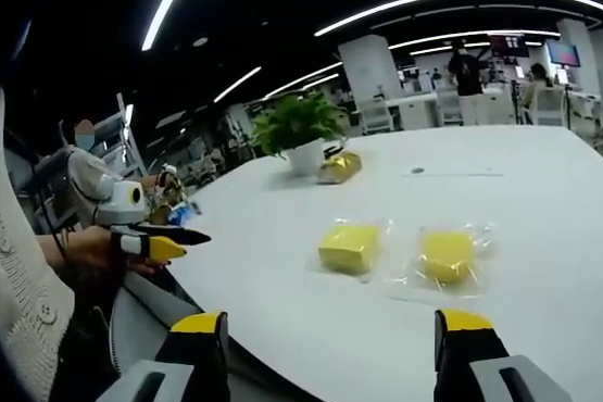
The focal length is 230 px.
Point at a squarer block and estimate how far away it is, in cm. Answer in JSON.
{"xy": [349, 247], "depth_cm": 35.4}
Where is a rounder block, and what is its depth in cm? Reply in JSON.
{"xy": [448, 255], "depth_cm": 26.9}
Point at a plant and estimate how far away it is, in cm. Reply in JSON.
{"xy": [297, 130], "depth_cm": 75.4}
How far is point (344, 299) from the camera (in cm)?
31.4
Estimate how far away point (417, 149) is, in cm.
81.1
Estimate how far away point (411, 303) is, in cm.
26.9
